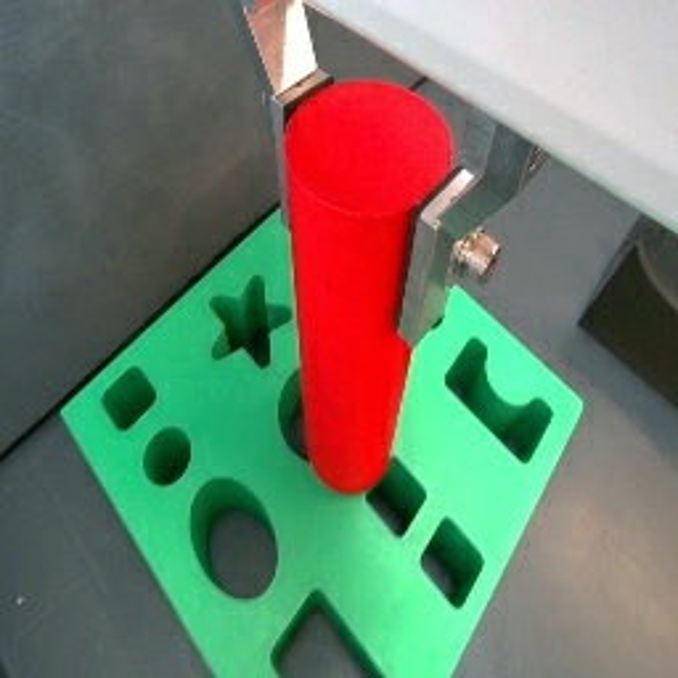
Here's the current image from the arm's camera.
| which nearer the spot at (462,345) or the spot at (327,544) | The spot at (327,544) |
| the spot at (544,467) z-depth | 246 millimeters |
| the spot at (133,607) farther than the spot at (380,252) by | 134 millimeters |
| the spot at (205,324) distance from viewpoint | 276 millimeters |
